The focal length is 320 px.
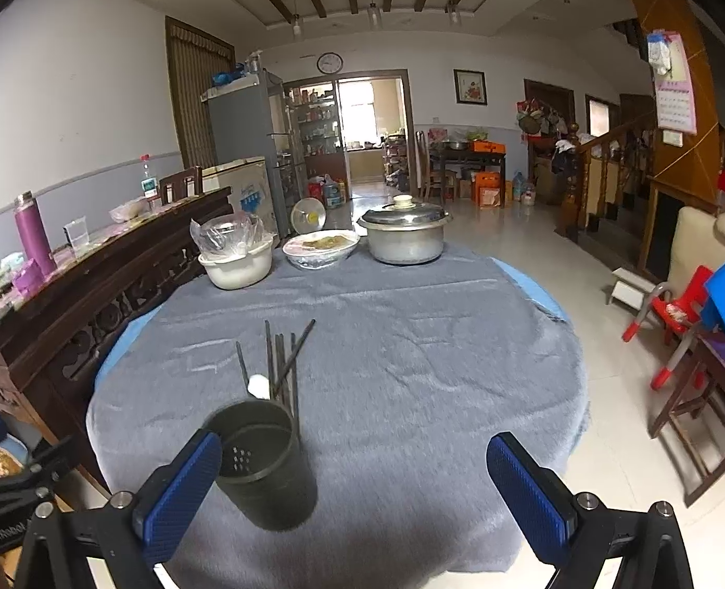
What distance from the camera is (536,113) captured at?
3.93 m

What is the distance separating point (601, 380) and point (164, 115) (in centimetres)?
333.8

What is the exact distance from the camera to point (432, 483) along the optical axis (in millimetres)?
254

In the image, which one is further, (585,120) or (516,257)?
(585,120)

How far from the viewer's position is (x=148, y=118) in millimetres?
1745

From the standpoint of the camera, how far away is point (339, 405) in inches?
14.03

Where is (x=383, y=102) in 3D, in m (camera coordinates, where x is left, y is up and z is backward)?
(-0.351, 3.028, -4.360)

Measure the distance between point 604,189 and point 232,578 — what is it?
374.0cm

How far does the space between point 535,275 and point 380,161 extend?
3.67 m

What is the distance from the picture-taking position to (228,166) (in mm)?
1875

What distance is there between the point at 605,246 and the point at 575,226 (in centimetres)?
57.0

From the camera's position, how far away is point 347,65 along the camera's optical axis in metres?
3.87

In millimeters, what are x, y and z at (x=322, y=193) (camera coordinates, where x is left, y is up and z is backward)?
(546, 1440, -4368)

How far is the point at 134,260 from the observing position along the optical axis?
60.8 cm

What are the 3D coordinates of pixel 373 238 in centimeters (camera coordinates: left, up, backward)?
(-2.5, 12.8, -71.6)

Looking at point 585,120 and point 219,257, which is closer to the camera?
point 219,257

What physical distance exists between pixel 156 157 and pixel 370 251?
2196mm

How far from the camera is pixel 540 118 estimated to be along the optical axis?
3967 mm

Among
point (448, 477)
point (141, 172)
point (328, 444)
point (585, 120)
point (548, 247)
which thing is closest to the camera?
point (448, 477)

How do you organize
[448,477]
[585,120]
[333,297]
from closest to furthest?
[448,477], [333,297], [585,120]

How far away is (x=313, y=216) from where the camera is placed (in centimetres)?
283.3

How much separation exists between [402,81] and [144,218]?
4531mm

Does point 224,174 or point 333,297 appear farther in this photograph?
point 224,174
